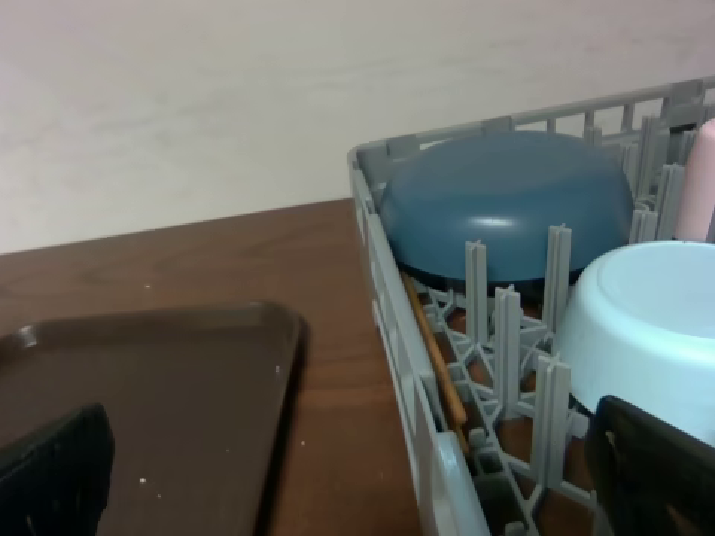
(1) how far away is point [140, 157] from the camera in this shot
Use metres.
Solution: Approx. 0.58 metres.
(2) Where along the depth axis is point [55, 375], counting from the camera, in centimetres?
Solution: Approx. 39 centimetres.
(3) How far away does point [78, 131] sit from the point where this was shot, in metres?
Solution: Approx. 0.56 metres.
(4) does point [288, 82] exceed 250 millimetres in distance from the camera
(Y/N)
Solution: Y.
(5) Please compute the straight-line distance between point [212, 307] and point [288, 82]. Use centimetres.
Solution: Approx. 27 centimetres.
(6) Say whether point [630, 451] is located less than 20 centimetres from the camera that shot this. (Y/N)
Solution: Y.
